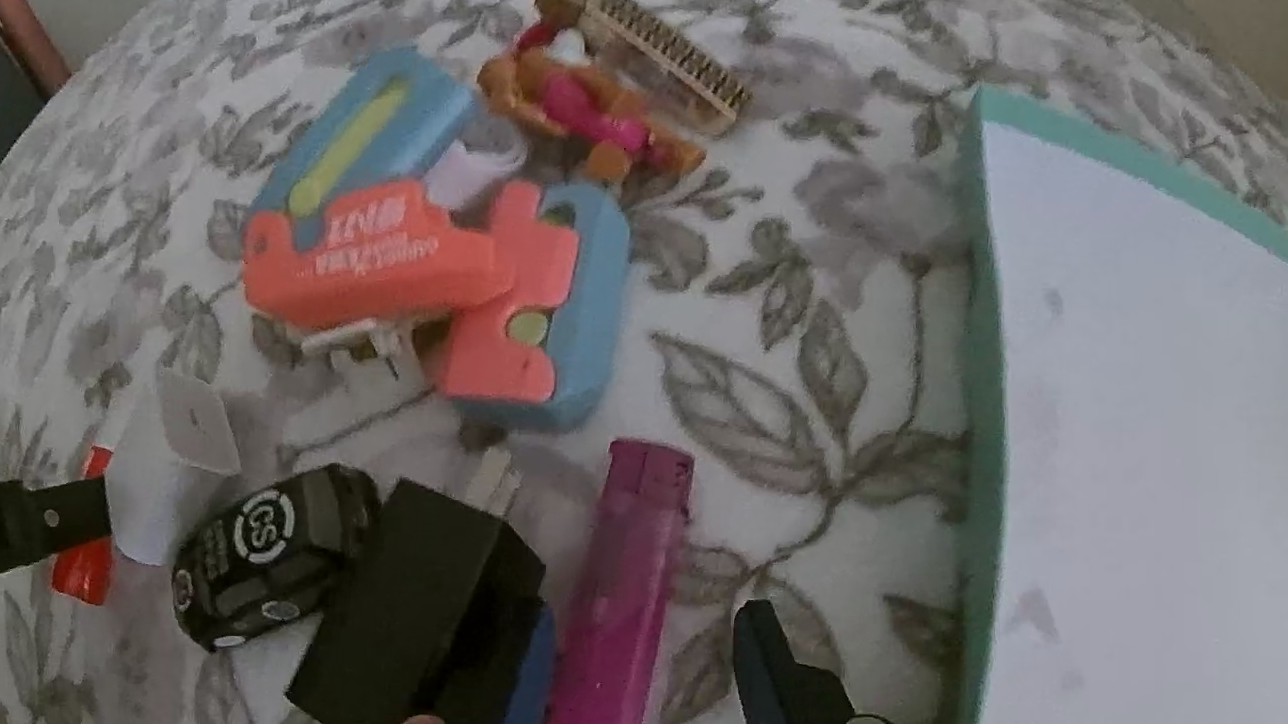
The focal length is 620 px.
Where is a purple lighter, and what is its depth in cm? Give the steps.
Location: (622, 619)
Opposite edges: (570, 610), (662, 630)
Apparent span = sqrt((662 - 570)^2 + (630 - 610)^2) = 94 px
True span ≈ 2.0 cm
Depth = focal length * true span / apparent span = 620 * 2.0 / 94 = 13.2 cm
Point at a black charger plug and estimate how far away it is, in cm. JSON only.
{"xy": [417, 609], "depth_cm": 10.3}
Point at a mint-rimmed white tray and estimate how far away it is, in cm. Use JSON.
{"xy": [992, 368], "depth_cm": 12.6}
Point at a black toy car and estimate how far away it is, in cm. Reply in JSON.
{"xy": [277, 554], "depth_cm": 12.1}
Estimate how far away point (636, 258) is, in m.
0.17
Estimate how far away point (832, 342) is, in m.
0.16
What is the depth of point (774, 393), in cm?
15.3
